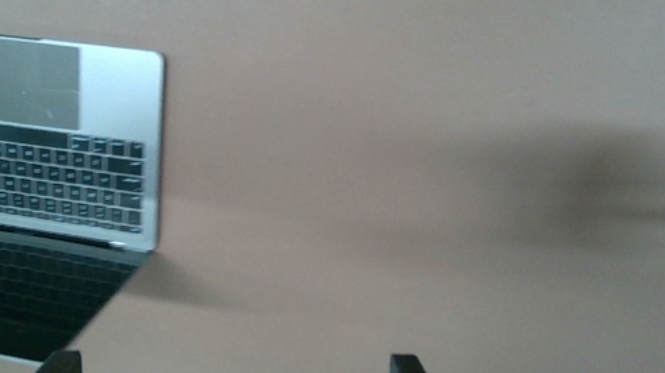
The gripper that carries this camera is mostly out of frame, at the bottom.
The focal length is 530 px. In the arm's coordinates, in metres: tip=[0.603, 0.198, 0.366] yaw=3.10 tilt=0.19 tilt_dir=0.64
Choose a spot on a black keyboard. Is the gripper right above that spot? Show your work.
Black keyboard: at (72, 179)
Going straight down, the gripper lands at: (314, 149)
Error right in the picture ≈ -0.255 m
Error up in the picture ≈ -0.033 m
Picture right, in the arm's axes = (cos(yaw), sin(yaw)) = (cos(3.10), sin(3.10)) = (-0.999, 0.042)
Picture up, in the arm's axes = (-sin(yaw), cos(yaw)) = (-0.042, -0.999)
Move = error right × picture right + error up × picture up = -0.255 × (-0.999, 0.042) + (-0.033) × (-0.042, -0.999) = (0.256, 0.022) m
New position = tip + move = (0.603, 0.198) + (0.256, 0.022) = (0.859, 0.220) m
Length of the move = √(0.256² + 0.022²) = 0.257 m
Lined up (within 0.02 m)? 0.257 ≥ 0.02, so no
